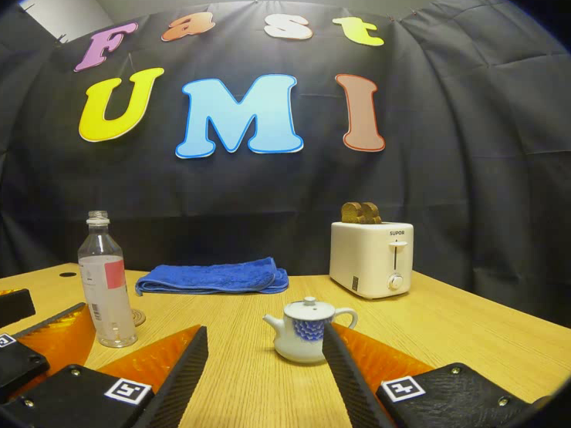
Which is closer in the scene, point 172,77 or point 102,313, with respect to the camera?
point 102,313

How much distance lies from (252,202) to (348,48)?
78.0cm

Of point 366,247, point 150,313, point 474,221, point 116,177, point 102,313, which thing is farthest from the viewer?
point 474,221

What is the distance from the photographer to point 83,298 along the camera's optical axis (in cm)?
34.5

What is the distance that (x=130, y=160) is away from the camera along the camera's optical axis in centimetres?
59.1

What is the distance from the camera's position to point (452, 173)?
69.2 cm

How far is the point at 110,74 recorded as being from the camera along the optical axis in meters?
0.591

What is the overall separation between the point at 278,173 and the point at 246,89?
12.76 inches

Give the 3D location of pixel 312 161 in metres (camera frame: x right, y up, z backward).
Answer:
(0.076, 0.165, -0.670)

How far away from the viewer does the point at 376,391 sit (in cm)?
6.7

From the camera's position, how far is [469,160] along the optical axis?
659 mm

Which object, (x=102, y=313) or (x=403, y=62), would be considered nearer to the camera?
(x=102, y=313)

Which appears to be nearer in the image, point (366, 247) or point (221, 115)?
point (366, 247)

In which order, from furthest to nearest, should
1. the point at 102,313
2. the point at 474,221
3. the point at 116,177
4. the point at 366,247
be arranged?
the point at 474,221 > the point at 116,177 > the point at 366,247 > the point at 102,313

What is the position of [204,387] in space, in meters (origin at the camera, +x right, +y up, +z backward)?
(-0.076, -0.196, -0.178)

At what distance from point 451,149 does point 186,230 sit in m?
0.906

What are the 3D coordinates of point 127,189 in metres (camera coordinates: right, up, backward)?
(-0.442, 0.084, -0.591)

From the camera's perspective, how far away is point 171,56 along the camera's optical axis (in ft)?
2.114

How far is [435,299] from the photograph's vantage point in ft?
1.309

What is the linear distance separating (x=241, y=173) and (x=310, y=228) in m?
0.250

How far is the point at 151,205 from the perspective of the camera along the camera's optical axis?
60.5 centimetres

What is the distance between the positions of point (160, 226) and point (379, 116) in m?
0.773

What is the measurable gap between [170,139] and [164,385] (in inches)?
27.14
